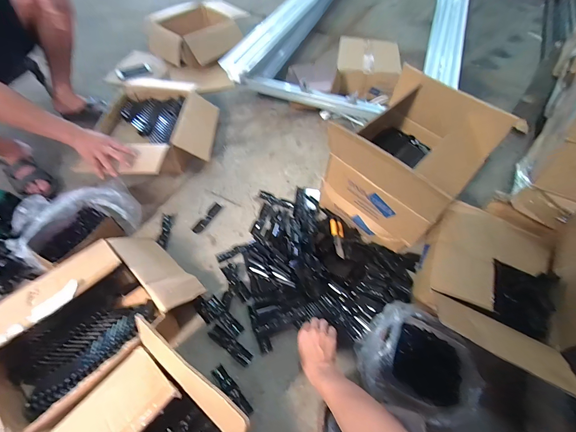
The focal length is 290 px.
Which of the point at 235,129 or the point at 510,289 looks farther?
the point at 235,129

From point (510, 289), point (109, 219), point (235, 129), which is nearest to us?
point (510, 289)

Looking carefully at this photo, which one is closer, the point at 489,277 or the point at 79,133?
the point at 489,277

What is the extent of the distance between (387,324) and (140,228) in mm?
766

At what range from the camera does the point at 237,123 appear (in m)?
1.23

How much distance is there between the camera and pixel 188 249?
2.883ft

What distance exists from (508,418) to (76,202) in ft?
3.99

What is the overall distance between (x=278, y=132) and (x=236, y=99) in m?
0.35

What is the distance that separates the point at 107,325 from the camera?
68.7 cm

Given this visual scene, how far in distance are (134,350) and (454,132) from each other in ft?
2.85

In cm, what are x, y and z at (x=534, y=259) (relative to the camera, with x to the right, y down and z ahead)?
(61.8, 10.8, 72.5)

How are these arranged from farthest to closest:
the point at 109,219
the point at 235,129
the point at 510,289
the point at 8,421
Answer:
the point at 235,129
the point at 109,219
the point at 510,289
the point at 8,421

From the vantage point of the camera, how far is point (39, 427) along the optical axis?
1.731 ft

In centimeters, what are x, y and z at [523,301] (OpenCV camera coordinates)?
(53.6, 19.6, 66.0)

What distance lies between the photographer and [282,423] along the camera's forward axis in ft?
2.11

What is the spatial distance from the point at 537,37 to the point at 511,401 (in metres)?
1.83

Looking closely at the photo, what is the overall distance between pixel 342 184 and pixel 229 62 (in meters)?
0.71

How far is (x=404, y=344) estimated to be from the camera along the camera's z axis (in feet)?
2.22

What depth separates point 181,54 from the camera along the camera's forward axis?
4.606ft

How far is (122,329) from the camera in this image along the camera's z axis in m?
0.68

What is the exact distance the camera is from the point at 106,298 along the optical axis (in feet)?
2.38

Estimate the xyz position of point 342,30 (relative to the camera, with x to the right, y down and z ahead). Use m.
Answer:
(0.328, -1.126, 1.752)

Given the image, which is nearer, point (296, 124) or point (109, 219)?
point (109, 219)
